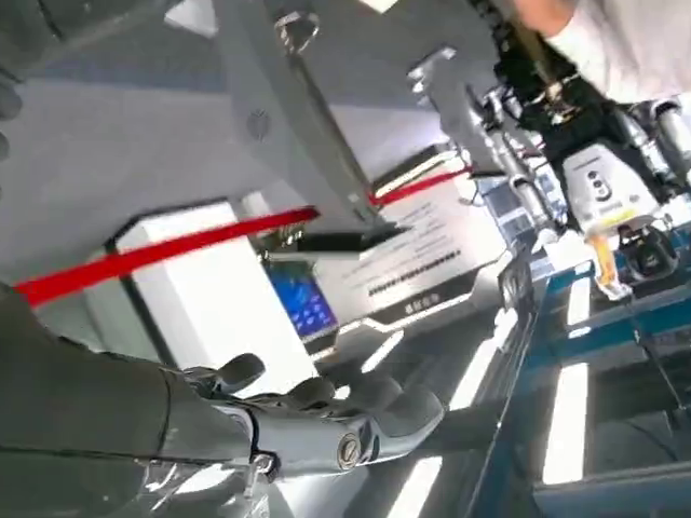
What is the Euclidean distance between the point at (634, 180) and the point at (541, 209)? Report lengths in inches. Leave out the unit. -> 14.7
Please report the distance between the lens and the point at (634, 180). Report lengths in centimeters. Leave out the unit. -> 172.6
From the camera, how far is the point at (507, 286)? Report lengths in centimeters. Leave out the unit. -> 473.7
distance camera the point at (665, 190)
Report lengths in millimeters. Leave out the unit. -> 1753
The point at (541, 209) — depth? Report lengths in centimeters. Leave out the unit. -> 203.1
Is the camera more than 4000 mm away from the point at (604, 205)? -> nope
